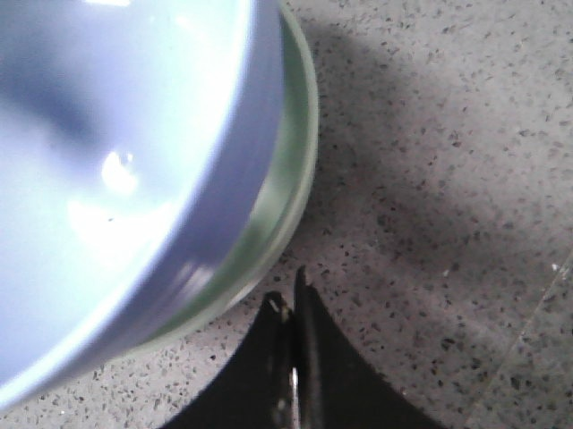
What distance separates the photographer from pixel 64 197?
149mm

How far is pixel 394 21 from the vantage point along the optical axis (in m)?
0.175

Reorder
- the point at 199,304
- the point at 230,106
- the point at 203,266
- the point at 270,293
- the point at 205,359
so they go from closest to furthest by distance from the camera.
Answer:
the point at 230,106 → the point at 203,266 → the point at 270,293 → the point at 199,304 → the point at 205,359

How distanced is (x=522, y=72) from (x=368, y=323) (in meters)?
0.104

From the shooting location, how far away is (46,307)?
0.410ft

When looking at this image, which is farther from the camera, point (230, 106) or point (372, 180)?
point (372, 180)

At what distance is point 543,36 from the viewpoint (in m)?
0.158

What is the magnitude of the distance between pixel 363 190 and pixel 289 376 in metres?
0.085

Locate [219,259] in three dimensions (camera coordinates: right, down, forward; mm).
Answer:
(-16, 12, 99)

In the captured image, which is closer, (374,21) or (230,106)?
(230,106)

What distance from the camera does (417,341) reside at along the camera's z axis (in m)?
0.143

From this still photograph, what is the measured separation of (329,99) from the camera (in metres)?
0.174

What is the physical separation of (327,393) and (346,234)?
9.2 cm

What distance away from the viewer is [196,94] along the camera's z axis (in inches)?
5.31

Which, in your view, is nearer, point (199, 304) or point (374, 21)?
point (199, 304)

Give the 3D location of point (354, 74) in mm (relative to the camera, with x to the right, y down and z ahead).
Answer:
(26, -52, 174)

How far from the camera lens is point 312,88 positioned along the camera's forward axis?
0.142m

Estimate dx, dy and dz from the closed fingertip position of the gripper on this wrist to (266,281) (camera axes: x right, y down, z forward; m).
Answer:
(-0.009, -0.003, 0.044)

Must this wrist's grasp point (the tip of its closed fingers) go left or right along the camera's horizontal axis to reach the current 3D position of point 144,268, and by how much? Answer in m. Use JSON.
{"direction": "left", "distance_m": 0.024}

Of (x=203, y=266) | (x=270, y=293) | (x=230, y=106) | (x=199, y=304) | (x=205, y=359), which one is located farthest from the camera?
(x=205, y=359)

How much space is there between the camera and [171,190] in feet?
0.452

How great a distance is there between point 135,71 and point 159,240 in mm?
95

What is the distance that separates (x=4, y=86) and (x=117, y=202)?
0.195 ft

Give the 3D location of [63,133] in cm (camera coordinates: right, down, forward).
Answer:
(-7.9, -2.5, 15.4)

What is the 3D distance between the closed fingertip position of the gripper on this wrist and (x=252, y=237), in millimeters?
43

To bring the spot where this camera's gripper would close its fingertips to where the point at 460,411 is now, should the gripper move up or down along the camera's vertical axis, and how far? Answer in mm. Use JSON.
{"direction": "down", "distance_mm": 32}

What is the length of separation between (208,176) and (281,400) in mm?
38
